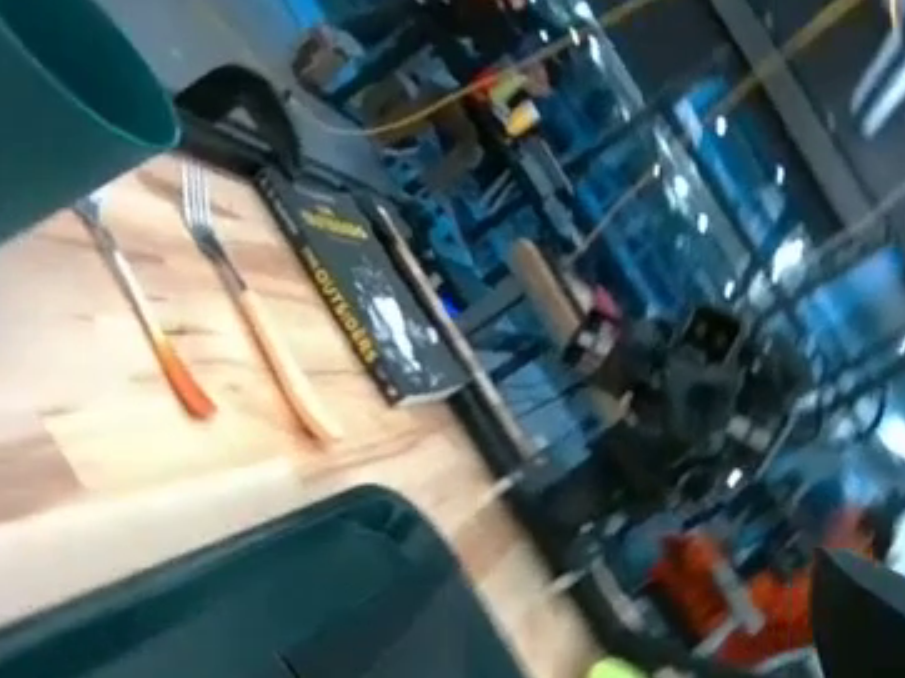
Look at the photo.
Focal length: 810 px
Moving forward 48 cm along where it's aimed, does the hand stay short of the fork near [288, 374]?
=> no
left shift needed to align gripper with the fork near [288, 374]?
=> yes
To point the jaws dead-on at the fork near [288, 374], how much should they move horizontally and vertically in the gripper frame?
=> left 17.7 cm, down 7.1 cm
